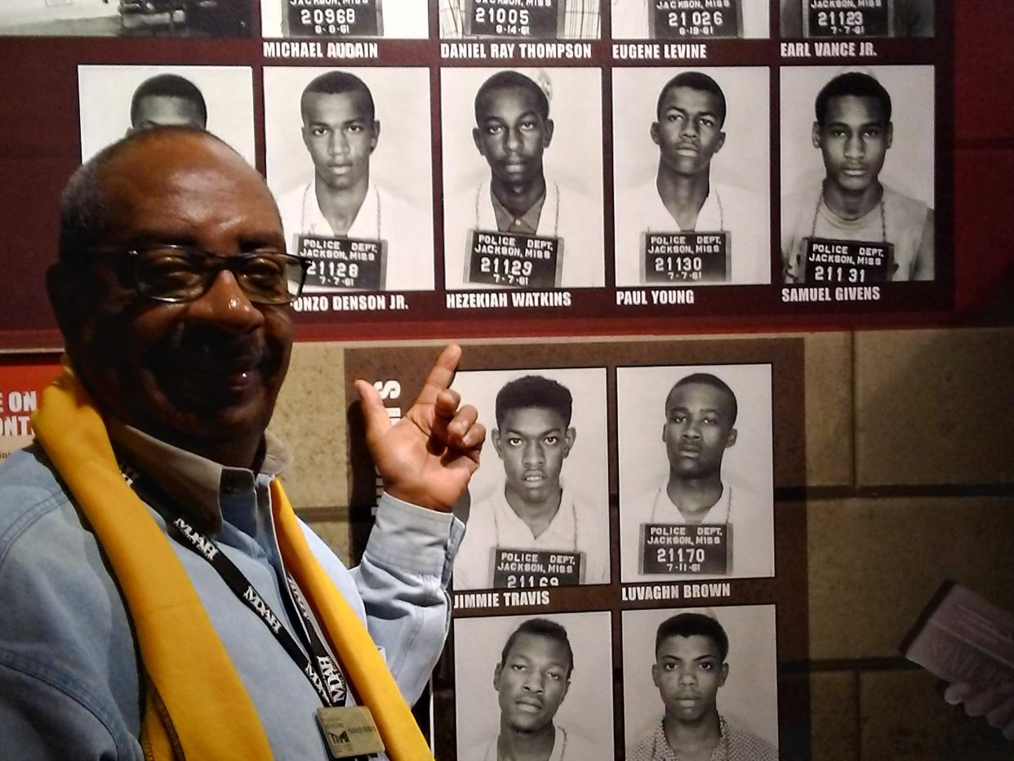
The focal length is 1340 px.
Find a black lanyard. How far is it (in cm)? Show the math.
Location: (255, 603)
Endpoints: (122, 463), (347, 692)
Size in pixels = √((347 − 122)² + (692 − 463)²) = 321 px
True size ≈ 24.1 cm
Depth = focal length × true size / size in pixels = 1340 × 24.1 / 321 = 100.6 cm
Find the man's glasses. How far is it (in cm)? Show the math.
Location: (206, 267)
Endpoints: (95, 251), (305, 277)
Size in pixels = √((305 − 95)² + (277 − 251)²) = 212 px
True size ≈ 15.6 cm
Depth = focal length × true size / size in pixels = 1340 × 15.6 / 212 = 98.6 cm
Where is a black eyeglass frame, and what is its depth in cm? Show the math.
Location: (214, 270)
Endpoints: (88, 250), (305, 276)
Size in pixels = √((305 − 88)² + (276 − 250)²) = 219 px
True size ≈ 16.1 cm
Depth = focal length × true size / size in pixels = 1340 × 16.1 / 219 = 98.5 cm
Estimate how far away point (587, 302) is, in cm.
125.4
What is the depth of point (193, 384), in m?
0.99
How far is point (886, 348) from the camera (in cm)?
128.2
